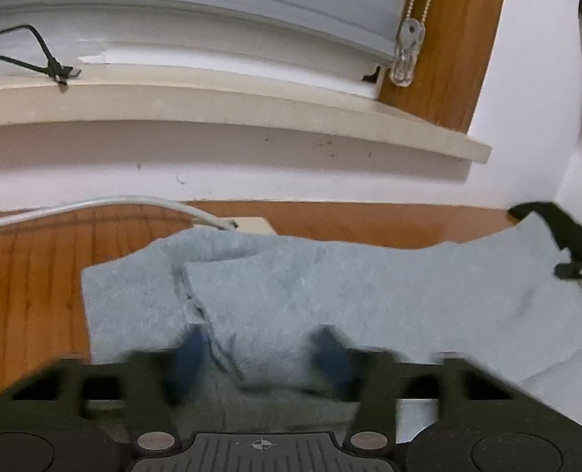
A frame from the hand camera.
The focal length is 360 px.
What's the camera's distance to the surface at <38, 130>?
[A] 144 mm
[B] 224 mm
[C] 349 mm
[B]
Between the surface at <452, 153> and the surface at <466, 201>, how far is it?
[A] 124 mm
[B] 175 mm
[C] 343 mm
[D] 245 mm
[B]
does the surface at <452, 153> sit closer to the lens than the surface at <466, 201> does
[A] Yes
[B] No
[A]
